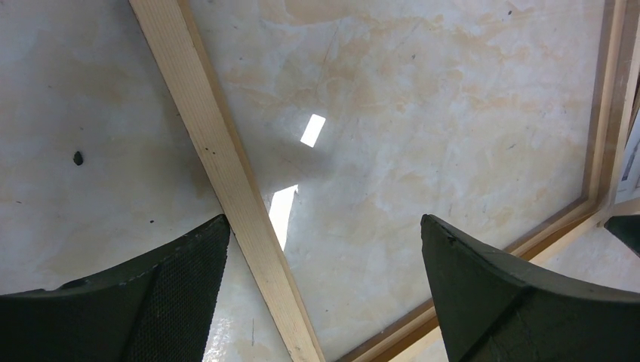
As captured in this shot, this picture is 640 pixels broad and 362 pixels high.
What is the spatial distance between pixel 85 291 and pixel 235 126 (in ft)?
0.33

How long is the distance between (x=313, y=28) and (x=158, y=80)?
0.240 feet

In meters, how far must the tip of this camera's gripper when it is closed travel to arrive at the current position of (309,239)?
0.04

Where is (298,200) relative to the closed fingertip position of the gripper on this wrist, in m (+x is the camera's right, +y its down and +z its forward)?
(-0.015, -0.008, 0.029)

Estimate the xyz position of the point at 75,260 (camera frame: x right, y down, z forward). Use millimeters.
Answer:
(-107, 34, 138)

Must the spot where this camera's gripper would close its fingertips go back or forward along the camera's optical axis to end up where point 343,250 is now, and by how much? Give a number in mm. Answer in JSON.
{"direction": "forward", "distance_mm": 54}

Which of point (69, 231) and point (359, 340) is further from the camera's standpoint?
point (359, 340)

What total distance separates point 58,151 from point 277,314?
128 millimetres

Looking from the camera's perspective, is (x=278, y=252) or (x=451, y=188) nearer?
(x=278, y=252)

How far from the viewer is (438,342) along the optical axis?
0.942 ft

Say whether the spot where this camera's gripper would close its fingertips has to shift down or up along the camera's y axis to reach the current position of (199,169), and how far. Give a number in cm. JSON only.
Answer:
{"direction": "up", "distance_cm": 2.5}

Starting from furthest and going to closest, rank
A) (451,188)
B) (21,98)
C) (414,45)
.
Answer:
(451,188)
(414,45)
(21,98)

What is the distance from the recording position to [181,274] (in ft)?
0.32

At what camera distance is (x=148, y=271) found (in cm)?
8.2

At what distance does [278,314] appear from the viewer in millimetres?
182

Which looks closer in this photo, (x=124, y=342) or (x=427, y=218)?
(x=124, y=342)

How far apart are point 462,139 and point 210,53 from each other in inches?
6.57

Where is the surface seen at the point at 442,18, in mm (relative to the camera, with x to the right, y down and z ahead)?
(67, -93, 184)

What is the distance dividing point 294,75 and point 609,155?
31.5 cm

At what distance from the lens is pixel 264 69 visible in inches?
5.87

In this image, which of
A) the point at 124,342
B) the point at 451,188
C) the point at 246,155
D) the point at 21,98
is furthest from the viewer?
the point at 451,188

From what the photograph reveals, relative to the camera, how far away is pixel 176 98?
122 millimetres

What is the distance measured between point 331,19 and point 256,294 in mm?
151

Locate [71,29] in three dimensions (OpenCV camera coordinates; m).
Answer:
(-0.091, -0.054, 0.115)

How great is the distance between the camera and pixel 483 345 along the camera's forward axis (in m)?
0.09

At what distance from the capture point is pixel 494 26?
0.20 meters

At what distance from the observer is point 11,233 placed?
12.5cm
